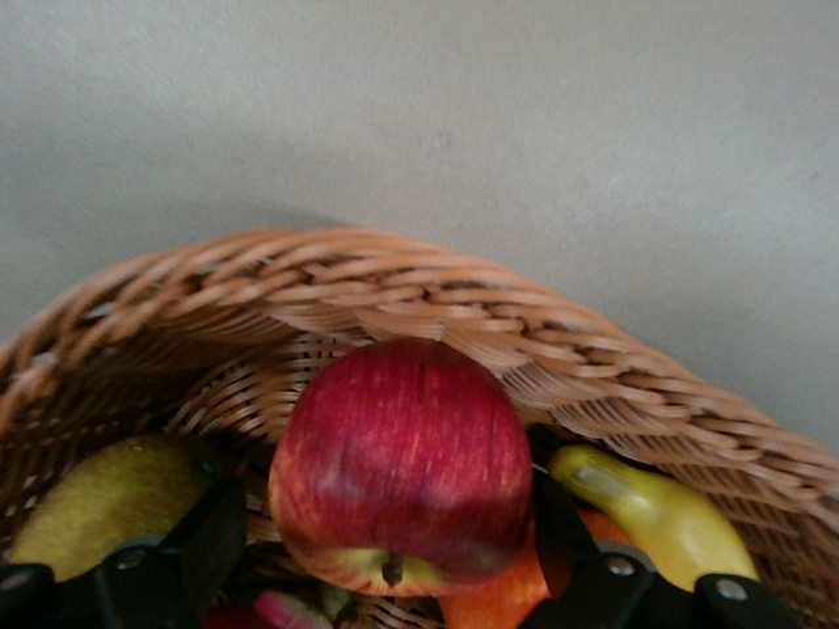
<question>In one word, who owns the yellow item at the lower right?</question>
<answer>Unknown</answer>
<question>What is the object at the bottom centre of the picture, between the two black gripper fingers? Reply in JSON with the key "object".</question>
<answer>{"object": "red apple"}</answer>
<question>Would the apple at (401, 477) make it through a 5 inches-wide passage? Yes or no?</question>
<answer>Yes</answer>
<question>depth from camera for the apple at (401, 477)
Answer in inches. Reply in plain English.</question>
<answer>The camera's distance to the apple at (401, 477) comes out to 4.5 inches.</answer>
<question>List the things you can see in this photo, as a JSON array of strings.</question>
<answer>["wicker basket", "red apple", "yellow-green fruit", "smooth yellow fruit or vegetable with a narrow end", "orange fruit", "pinkish-red item", "black gripper fingers", "plain light grey surface"]</answer>
